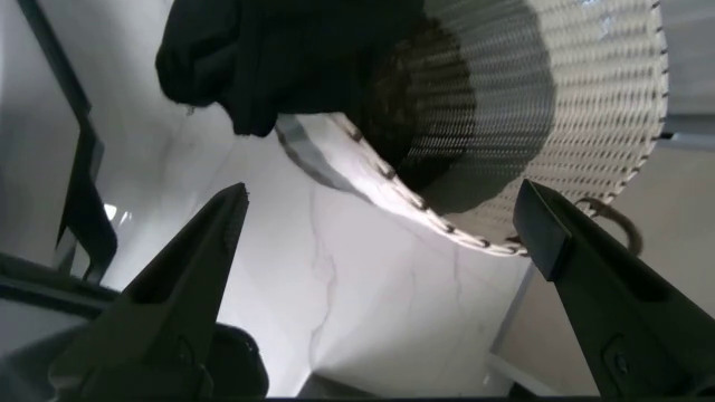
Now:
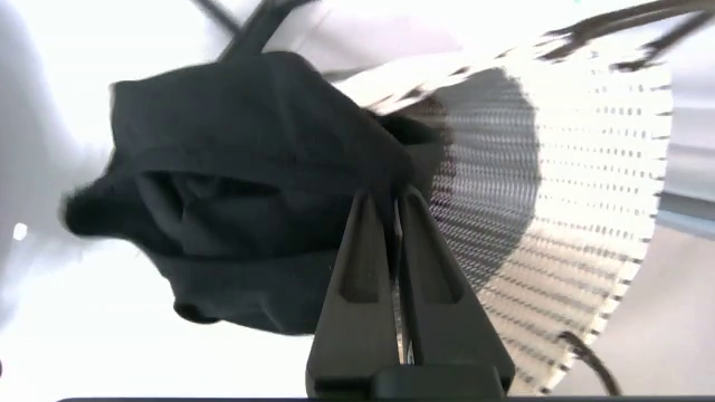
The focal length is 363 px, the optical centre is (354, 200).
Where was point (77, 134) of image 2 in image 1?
[151, 88]
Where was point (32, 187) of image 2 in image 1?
[121, 133]
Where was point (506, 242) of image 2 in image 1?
[529, 152]
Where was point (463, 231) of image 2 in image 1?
[488, 152]
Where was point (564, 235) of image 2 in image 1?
[584, 133]
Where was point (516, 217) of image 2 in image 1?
[538, 129]
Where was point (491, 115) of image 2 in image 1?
[499, 32]
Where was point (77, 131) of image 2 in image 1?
[151, 85]
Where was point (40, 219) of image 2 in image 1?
[127, 160]
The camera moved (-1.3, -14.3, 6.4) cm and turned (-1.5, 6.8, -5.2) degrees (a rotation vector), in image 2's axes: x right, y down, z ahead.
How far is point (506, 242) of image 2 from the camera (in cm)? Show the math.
Same point in image 1: (529, 152)
Lens distortion: small
Corrected for the turn = (529, 152) rotated by (1.5, -6.8, 5.2) degrees = (483, 158)
Shift in y = 158 − 242 = -84 px
Pixels from centre = 158 − 200 = -42 px
Depth = (focal length × move down − pixels from centre × move ahead) ÷ shift = (363 × (-14.3) − (-42) × 6.4) ÷ (-84) = (-5190.9 − (-268.8)) ÷ (-84) = -4922.1 ÷ (-84) = 58.6 cm
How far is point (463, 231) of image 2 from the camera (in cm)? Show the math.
Same point in image 1: (488, 152)
Lens distortion: small
Corrected for the turn = (488, 152) rotated by (1.5, -6.8, 5.2) degrees = (445, 154)
Shift in y = 154 − 231 = -77 px
Pixels from centre = 154 − 200 = -46 px
Depth = (focal length × move down − pixels from centre × move ahead) ÷ shift = (363 × (-14.3) − (-46) × 6.4) ÷ (-77) = (-5190.9 − (-294.4)) ÷ (-77) = -4896.5 ÷ (-77) = 63.6 cm
